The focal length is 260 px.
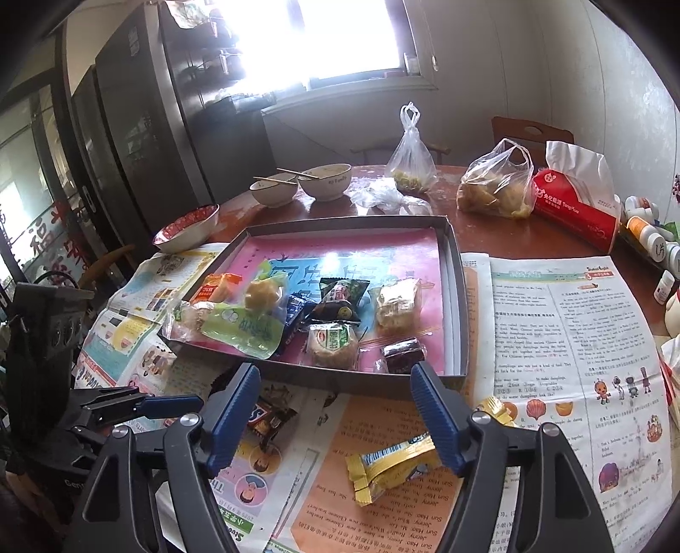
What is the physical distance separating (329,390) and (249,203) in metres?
0.576

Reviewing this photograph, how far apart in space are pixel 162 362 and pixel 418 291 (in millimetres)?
297

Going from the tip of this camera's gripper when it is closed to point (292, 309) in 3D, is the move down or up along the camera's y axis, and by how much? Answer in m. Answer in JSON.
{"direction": "up", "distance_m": 0.026}

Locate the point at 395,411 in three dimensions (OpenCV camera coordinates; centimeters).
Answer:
(4.4, 8.6, 18.1)

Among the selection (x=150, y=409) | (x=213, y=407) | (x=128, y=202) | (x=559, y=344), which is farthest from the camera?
(x=128, y=202)

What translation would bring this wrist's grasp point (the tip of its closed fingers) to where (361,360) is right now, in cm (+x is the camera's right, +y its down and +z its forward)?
(1.7, 1.2, 6.9)

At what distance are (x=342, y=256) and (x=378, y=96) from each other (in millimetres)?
1139

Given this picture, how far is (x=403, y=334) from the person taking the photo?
201 mm

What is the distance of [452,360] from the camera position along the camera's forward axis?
7.30 inches

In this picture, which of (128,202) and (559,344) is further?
(128,202)

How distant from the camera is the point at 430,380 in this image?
99 millimetres

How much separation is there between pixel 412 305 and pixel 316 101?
4.355 ft

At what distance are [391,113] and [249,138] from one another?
705 mm

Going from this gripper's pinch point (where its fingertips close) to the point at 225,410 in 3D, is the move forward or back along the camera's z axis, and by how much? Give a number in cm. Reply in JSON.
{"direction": "back", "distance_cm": 4.8}

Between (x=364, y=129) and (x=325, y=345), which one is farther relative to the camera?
(x=364, y=129)

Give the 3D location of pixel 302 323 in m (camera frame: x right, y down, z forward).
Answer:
(-0.030, 0.023, 0.225)

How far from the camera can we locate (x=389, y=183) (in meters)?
0.385

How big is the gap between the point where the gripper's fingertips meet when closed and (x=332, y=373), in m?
0.052

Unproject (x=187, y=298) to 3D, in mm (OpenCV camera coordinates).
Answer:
(-186, 1, 286)

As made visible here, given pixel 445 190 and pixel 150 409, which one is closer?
pixel 150 409

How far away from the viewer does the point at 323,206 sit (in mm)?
500

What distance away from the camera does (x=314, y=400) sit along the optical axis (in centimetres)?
20.1

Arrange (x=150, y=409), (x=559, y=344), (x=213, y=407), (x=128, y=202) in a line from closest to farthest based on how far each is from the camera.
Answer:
(x=213, y=407) < (x=150, y=409) < (x=559, y=344) < (x=128, y=202)

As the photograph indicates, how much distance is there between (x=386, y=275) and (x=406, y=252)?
47 mm

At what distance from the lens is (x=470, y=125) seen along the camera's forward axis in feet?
3.054

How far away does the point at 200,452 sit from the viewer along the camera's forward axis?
0.207 feet

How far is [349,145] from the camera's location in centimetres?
118.4
